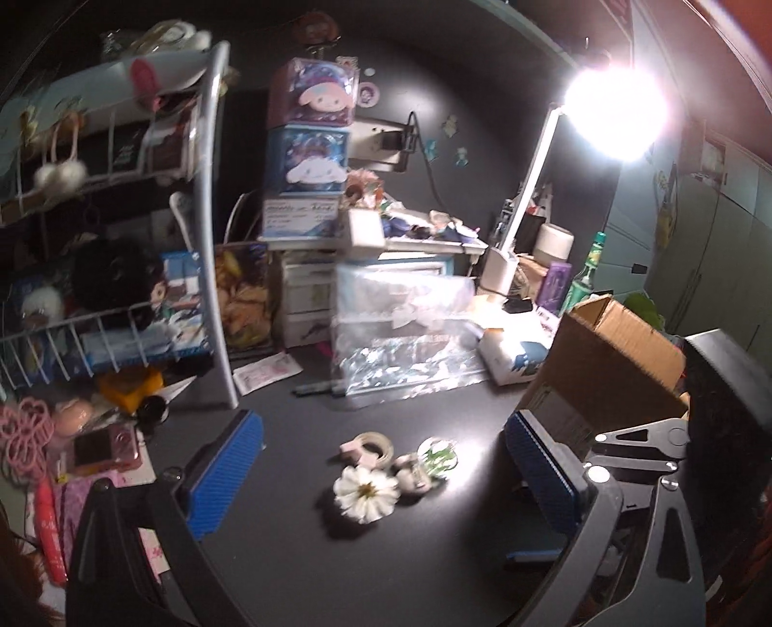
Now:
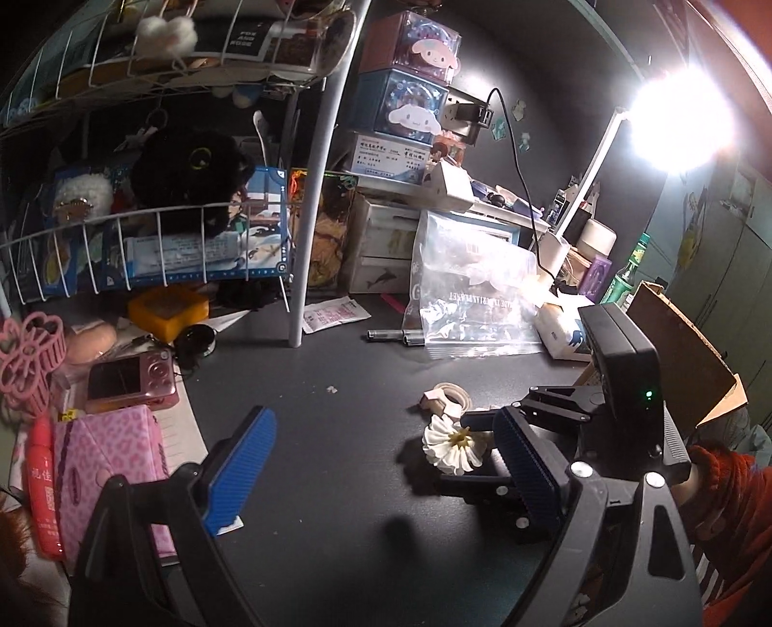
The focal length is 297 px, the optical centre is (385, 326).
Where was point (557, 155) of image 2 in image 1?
[500, 163]
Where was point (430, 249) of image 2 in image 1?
[344, 302]
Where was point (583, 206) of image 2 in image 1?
[533, 212]
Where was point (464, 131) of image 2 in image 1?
[394, 159]
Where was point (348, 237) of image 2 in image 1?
[271, 298]
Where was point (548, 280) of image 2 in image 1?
[498, 299]
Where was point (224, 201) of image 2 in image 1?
[144, 301]
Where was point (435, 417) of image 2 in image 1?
[348, 469]
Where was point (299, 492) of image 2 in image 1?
[233, 534]
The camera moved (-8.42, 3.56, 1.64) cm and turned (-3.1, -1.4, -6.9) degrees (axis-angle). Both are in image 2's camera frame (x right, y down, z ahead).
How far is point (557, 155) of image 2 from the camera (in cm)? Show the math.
Same point in image 1: (500, 163)
Lens distortion: too large to triangulate
Depth ≈ 53.3 cm
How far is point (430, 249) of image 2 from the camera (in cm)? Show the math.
Same point in image 1: (344, 302)
Lens distortion: small
Without the rotation = (344, 302) rotated by (3.1, 1.4, 6.9) degrees = (355, 282)
Shift in x = 355 − 430 = -75 px
Pixels from centre = 355 − 385 = -30 px
Depth = (focal length × move right − pixels from centre × move ahead) ÷ shift = (297 × (-8.42) − (-30) × 1.64) ÷ (-75) = (-2500.74 − (-49.2)) ÷ (-75) = -2451.54 ÷ (-75) = 32.7 cm
